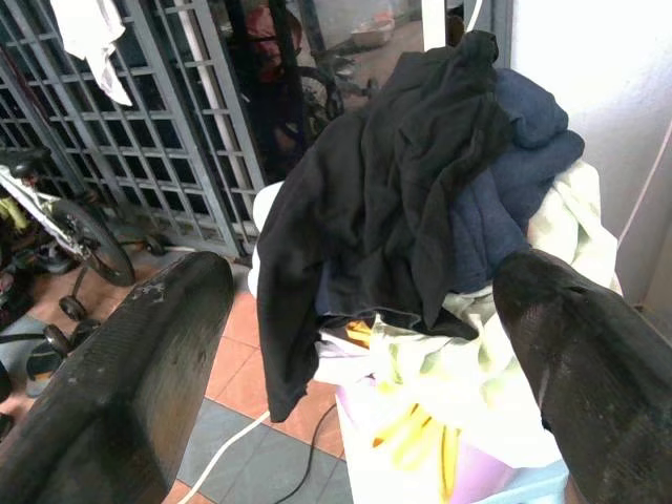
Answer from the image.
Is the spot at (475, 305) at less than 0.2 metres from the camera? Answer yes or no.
No.
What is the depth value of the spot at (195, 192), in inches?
The spot at (195, 192) sits about 59.5 inches away.
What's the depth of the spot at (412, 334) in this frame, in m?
0.322 metres, roughly.
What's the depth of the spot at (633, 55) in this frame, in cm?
76.2 centimetres from the camera.
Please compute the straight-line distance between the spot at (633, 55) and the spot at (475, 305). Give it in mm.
roughly 712 millimetres
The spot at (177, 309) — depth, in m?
Estimated at 0.073 metres.
